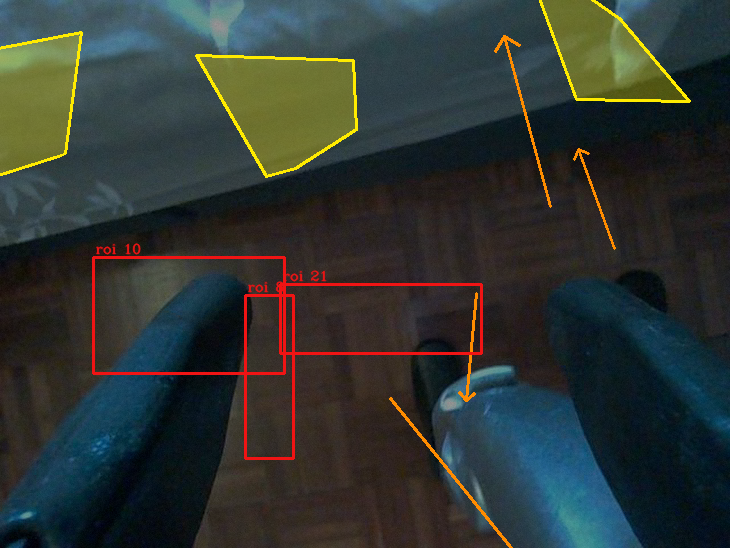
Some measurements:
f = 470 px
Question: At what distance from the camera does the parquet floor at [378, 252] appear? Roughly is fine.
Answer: 0.65 m

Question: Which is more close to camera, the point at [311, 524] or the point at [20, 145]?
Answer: The point at [20, 145]

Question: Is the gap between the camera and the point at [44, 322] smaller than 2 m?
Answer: Yes

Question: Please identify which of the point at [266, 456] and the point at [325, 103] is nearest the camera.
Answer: The point at [325, 103]

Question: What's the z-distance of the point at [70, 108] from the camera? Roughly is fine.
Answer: 0.27 m

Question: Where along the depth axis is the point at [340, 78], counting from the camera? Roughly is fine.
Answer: 0.29 m

